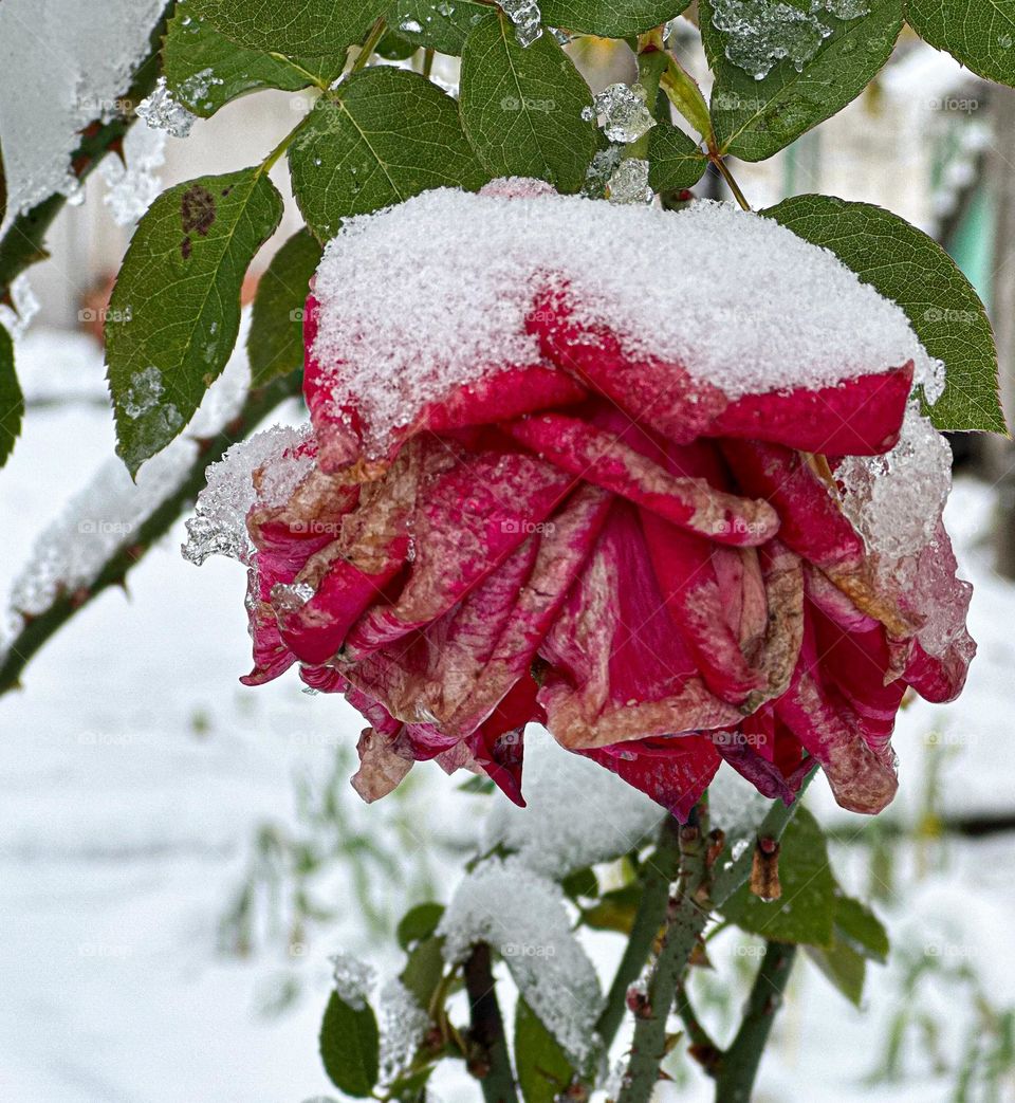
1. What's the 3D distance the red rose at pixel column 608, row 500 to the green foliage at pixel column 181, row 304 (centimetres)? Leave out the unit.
8.0
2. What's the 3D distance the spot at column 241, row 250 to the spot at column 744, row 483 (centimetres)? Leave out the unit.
9.0
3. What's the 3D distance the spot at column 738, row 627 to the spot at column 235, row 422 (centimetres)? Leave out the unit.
20.5
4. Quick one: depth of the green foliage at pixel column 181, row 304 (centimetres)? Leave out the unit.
27.0
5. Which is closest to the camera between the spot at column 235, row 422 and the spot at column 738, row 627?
spot at column 738, row 627
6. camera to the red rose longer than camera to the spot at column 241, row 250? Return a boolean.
False
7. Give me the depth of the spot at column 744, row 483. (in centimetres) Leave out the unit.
22.2
